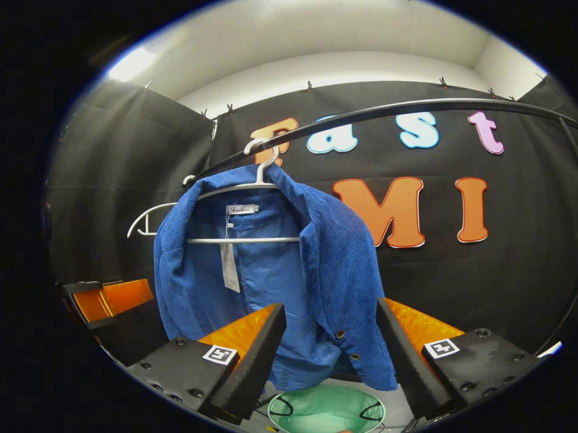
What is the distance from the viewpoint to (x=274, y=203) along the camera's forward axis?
0.343 m

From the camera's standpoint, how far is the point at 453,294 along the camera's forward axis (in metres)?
0.522

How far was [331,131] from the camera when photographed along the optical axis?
32.56 inches

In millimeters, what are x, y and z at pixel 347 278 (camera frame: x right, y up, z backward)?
(105, -130, -326)

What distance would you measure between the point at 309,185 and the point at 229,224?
561mm

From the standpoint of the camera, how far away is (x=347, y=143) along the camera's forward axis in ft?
2.585

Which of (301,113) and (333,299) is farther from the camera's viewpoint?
(301,113)

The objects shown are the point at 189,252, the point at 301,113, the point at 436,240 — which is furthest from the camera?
the point at 301,113

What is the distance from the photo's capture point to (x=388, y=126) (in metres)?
0.716

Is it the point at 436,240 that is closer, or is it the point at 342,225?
the point at 342,225

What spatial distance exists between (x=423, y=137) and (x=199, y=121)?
1288mm

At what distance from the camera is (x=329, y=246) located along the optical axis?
311 millimetres

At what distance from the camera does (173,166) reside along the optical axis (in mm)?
993

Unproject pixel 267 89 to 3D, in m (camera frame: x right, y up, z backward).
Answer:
(-0.198, 0.973, -1.042)

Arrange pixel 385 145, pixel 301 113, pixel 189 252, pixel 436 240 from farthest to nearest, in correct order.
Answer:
pixel 301 113, pixel 385 145, pixel 436 240, pixel 189 252

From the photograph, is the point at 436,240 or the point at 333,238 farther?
the point at 436,240

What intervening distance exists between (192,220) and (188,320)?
199 millimetres

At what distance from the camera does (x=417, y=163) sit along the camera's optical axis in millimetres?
646

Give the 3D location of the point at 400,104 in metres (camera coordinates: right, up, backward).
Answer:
(0.121, 0.152, -0.162)

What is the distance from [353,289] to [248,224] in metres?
0.236

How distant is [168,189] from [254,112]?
28.65 inches

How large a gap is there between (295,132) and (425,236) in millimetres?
664

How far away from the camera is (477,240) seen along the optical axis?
0.501 meters
